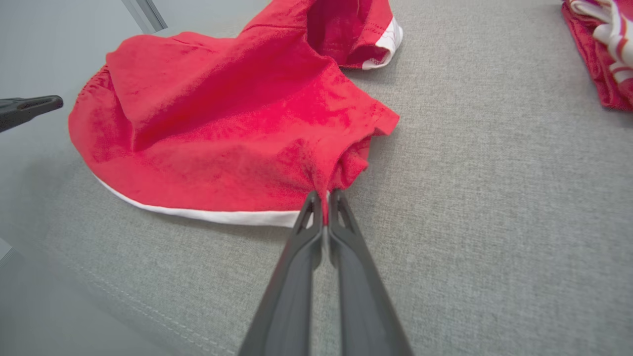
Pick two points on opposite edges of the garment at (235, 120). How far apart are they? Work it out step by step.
Real size ≈ 13.0 cm
Opposite edges: (235, 38), (235, 223)
Size in pixels = 223 - 38 = 185 px
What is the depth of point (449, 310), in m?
0.115
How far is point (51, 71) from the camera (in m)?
0.659
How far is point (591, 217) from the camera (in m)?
0.117
